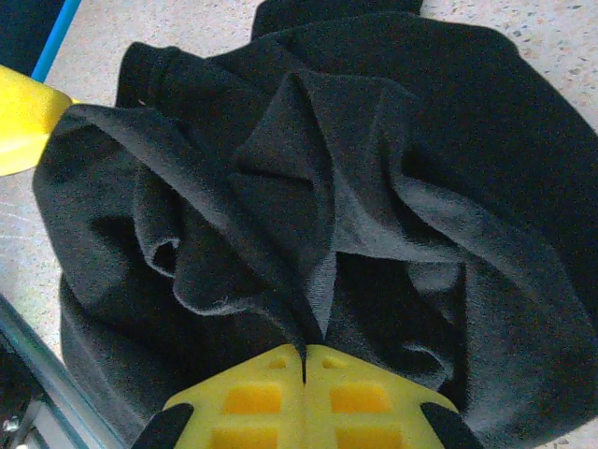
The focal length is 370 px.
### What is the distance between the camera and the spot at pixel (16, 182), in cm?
The spot at pixel (16, 182) appears at a camera distance of 49.9 centimetres.

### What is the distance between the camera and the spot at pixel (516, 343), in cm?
The spot at pixel (516, 343) appears at a camera distance of 11.7 centimetres.

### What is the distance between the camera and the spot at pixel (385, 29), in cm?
The spot at pixel (385, 29) appears at a camera distance of 19.7 centimetres.

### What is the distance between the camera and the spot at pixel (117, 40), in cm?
The spot at pixel (117, 40) appears at a camera distance of 45.3 centimetres.

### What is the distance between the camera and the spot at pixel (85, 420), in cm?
The spot at pixel (85, 420) appears at a camera distance of 30.5 centimetres.

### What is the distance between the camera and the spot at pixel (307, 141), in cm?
The spot at pixel (307, 141) appears at a camera distance of 11.6 centimetres.

